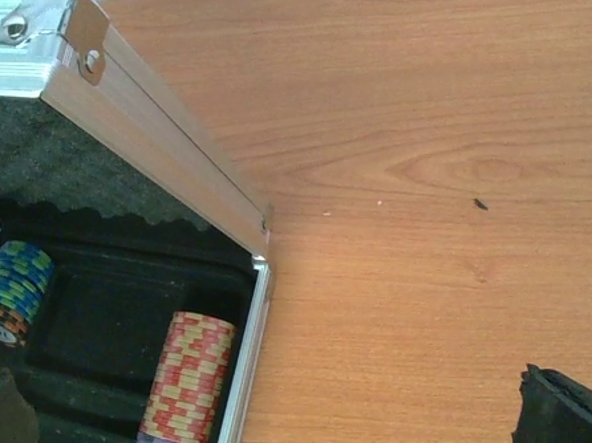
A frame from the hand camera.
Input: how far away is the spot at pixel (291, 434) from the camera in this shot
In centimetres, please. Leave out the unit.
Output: 30.1
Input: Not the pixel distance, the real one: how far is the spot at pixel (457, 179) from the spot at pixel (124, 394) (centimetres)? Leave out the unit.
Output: 25.4
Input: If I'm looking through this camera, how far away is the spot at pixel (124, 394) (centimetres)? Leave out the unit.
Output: 31.5
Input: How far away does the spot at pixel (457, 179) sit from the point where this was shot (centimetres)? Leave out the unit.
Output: 35.0
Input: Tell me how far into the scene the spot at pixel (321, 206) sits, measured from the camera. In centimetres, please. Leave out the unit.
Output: 35.9
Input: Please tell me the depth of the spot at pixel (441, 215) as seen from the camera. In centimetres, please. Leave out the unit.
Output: 34.2
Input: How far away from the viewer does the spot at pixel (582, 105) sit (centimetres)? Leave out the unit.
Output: 35.7
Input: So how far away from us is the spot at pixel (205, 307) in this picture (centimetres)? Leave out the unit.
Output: 31.8
